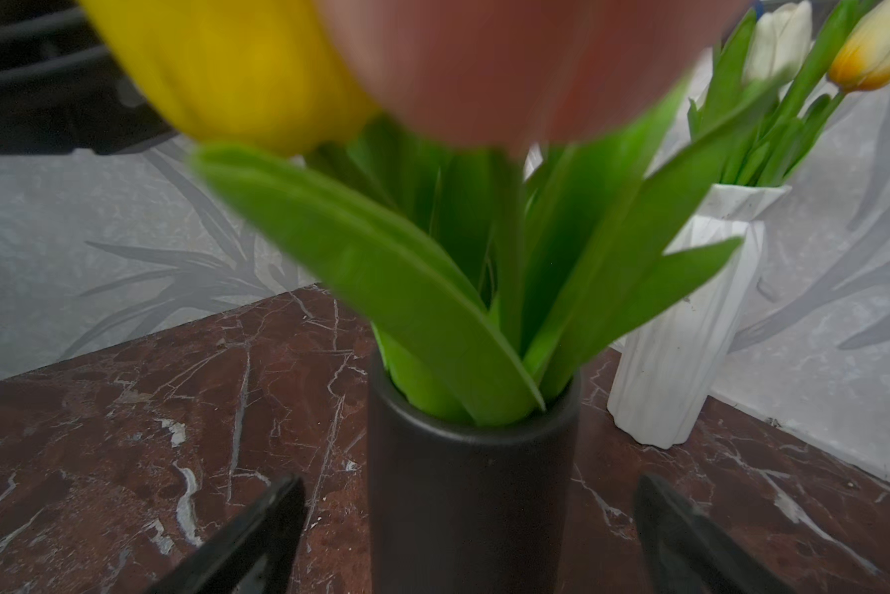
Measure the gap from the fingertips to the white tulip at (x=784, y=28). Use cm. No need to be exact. Distance is 32 cm.
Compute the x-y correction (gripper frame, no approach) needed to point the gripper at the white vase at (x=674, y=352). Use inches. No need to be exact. To line the gripper up with the white vase at (x=674, y=352) in its own frame, it should move 7 in to the right and 3 in down.
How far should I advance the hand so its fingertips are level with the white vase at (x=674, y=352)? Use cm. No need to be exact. That'd be 18 cm.
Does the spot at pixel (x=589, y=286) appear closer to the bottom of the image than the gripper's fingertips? No.
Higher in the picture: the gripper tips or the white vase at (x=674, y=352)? In the picture, the white vase at (x=674, y=352) appears higher than the gripper tips.
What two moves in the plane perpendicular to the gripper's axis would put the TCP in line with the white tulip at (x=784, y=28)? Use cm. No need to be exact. It's 21 cm to the right and 14 cm up in the gripper's frame.
